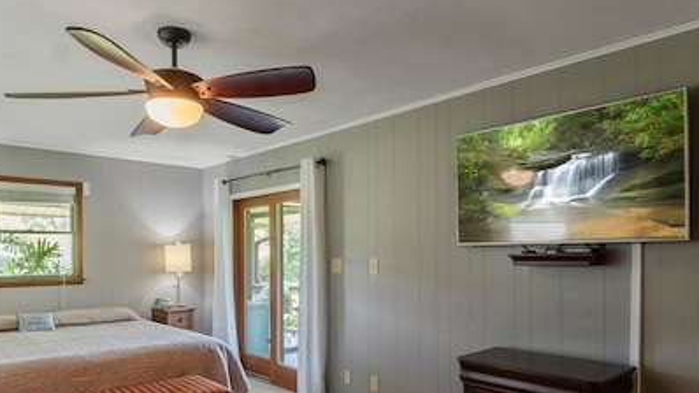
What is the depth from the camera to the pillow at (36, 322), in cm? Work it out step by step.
Edge pixels: (17, 323), (55, 321)
Physical size across the line of sight ≈ 34.7 cm
Size in the image = √((55 - 17)² + (323 - 321)²) = 38 px
Focal length ≈ 500 px
Depth = focal length × physical size / size in the image = 500 × 34.7 / 38 = 456.6 cm
